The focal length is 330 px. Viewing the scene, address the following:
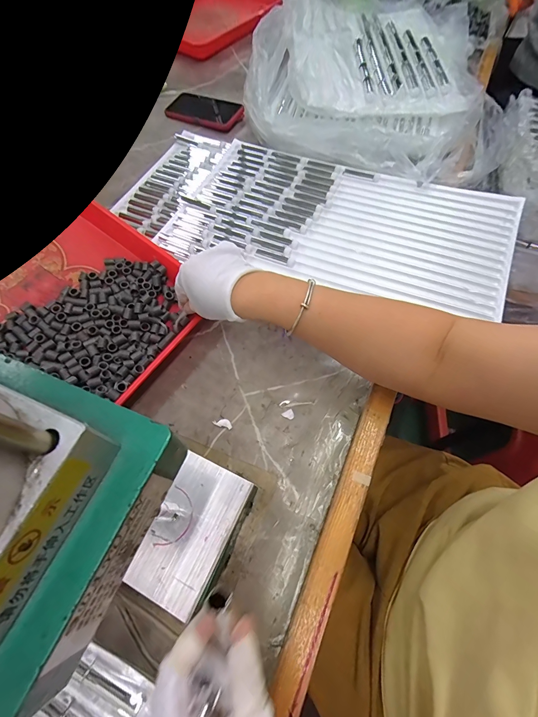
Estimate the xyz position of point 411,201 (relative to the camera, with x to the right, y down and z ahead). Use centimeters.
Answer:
(22.9, -25.2, 52.2)

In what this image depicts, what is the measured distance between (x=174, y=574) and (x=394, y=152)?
638 millimetres

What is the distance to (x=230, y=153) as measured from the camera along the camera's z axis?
0.60m

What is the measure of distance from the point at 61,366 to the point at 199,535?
26.0cm

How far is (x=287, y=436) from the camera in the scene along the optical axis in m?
0.38

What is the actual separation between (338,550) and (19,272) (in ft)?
1.72

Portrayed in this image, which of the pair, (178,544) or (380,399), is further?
(380,399)

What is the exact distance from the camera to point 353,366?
0.34 metres

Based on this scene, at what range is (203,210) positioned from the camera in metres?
0.53

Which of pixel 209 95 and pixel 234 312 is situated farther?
pixel 209 95

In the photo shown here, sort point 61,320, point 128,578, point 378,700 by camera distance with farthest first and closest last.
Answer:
point 61,320 > point 378,700 > point 128,578

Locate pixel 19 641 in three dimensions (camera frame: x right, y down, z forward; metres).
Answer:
(-0.078, 0.088, 0.102)

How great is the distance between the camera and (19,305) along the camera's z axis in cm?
42.4

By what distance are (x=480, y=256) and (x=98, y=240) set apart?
550 millimetres

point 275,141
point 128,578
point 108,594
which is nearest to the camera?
point 108,594

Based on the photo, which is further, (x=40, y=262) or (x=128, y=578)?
(x=40, y=262)

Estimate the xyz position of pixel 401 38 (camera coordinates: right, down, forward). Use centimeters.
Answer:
(28.3, -68.6, 69.7)

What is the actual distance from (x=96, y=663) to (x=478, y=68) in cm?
118.5

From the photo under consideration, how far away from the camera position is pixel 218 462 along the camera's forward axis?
0.37 m

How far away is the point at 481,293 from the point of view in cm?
43.1

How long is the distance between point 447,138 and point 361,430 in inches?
19.25

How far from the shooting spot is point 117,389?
0.39 m

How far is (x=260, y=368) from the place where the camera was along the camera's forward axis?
423 millimetres
